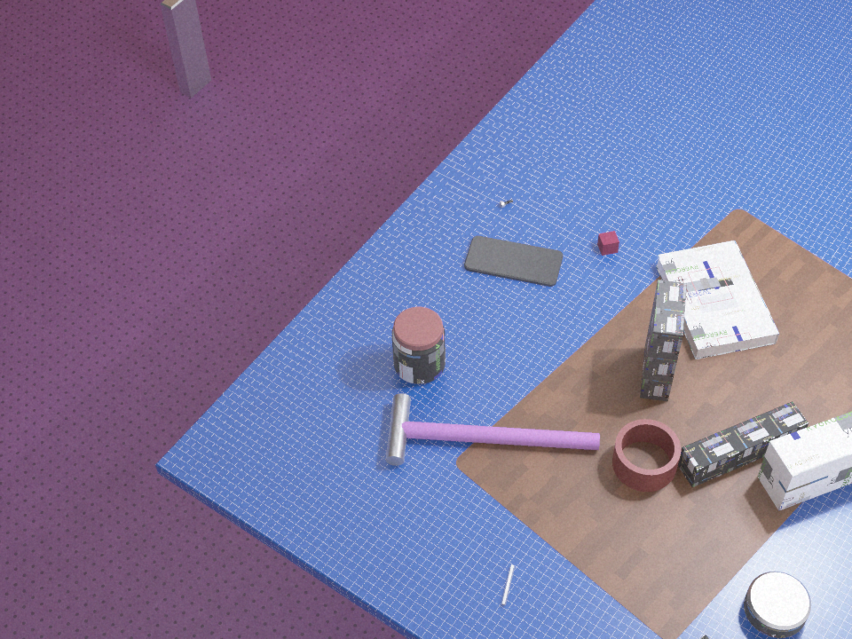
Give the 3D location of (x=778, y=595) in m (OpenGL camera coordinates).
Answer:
(0.473, -0.371, -1.769)

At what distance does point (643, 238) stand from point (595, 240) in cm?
8.1

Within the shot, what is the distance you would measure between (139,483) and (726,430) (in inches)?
61.03

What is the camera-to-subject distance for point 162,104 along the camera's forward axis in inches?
146.97

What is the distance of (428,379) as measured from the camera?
2016 mm

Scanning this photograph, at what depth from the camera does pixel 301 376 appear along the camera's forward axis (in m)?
2.042

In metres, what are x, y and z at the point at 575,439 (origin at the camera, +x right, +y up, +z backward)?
(0.219, -0.176, -1.934)

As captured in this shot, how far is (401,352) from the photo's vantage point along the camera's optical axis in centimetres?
197.1

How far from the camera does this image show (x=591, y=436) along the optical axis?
1.936m

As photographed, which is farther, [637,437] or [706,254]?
[706,254]

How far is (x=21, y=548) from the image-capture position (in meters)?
2.901

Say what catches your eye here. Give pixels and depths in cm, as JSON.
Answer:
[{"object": "book", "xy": [719, 300], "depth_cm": 207.9}, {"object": "hammer", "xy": [474, 434], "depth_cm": 194.4}]

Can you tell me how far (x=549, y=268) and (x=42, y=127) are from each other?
204.8cm

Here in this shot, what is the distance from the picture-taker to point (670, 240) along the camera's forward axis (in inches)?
86.26

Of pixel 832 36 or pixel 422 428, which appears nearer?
pixel 422 428

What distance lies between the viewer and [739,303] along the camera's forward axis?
6.806 ft

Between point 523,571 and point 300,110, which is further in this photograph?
point 300,110

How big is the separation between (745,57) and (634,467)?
95.4 cm
